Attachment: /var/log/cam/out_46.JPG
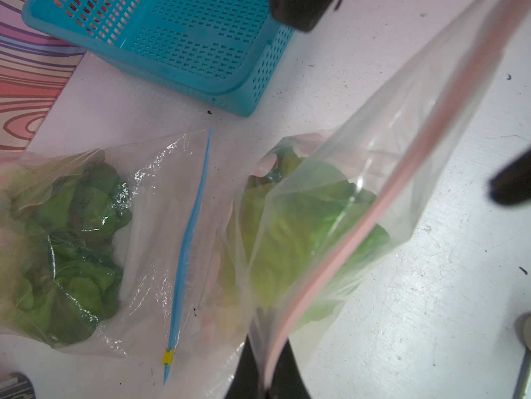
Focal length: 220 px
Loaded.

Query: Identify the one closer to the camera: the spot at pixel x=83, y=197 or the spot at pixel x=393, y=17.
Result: The spot at pixel x=83, y=197 is closer.
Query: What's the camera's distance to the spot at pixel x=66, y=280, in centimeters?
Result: 22.7 cm, roughly.
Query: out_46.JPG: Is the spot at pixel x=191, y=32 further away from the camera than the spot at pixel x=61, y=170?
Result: Yep
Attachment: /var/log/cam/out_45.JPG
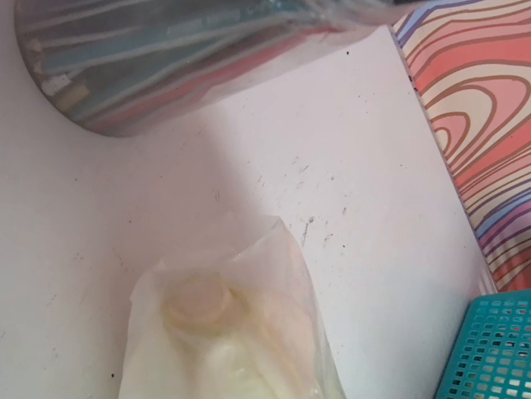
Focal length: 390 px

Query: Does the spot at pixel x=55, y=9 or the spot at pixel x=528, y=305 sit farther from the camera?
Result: Looks like the spot at pixel x=528, y=305.
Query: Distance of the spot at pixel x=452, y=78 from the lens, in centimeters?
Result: The depth is 44.7 cm.
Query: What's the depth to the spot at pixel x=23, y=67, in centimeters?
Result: About 17.0 cm.
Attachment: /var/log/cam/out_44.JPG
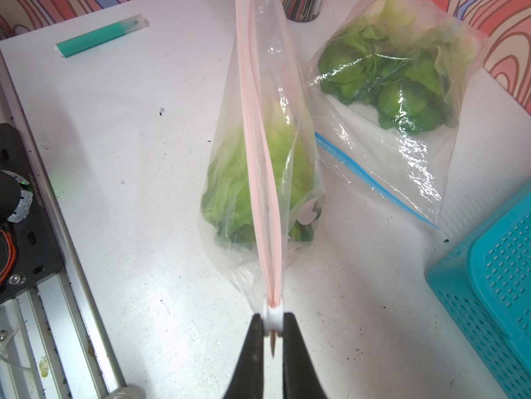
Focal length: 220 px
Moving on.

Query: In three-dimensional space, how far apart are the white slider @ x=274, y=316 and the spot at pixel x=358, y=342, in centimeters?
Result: The distance is about 22.7 cm.
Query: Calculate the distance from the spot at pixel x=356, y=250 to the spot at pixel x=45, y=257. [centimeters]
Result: That's roughly 35.8 cm.
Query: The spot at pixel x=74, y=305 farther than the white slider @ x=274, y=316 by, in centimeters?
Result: Just about 15.9 cm.
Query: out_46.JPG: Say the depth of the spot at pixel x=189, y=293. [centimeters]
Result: I'd say 26.7 cm.
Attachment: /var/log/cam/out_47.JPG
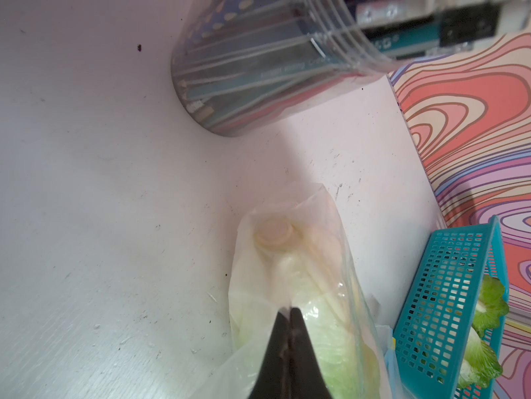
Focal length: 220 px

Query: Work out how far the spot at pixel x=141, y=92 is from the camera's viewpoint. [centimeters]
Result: 16.7 cm.
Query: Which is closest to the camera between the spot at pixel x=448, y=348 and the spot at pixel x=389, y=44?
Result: The spot at pixel x=389, y=44 is nearer the lens.
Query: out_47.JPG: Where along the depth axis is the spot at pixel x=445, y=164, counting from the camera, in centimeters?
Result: 43.7 cm from the camera.
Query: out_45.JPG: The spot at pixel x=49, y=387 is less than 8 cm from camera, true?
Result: Nope
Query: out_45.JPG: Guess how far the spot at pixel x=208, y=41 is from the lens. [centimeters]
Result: I'd estimate 11.8 cm.
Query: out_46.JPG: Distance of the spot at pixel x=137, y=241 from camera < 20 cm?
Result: Nope
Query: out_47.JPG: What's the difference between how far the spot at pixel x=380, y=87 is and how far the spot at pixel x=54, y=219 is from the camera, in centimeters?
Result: Roughly 18.1 cm farther from the camera.
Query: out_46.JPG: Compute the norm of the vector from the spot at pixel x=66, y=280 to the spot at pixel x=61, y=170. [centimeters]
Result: I get 10.5 cm.
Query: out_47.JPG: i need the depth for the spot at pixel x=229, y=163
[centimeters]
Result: Maybe 20.5 cm.
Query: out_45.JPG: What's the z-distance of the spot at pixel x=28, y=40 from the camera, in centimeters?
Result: Its depth is about 16.3 cm.
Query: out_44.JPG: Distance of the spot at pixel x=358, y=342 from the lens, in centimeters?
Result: The depth is 25.6 cm.
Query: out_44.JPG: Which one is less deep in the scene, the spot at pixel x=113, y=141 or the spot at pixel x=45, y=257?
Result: The spot at pixel x=45, y=257 is closest.
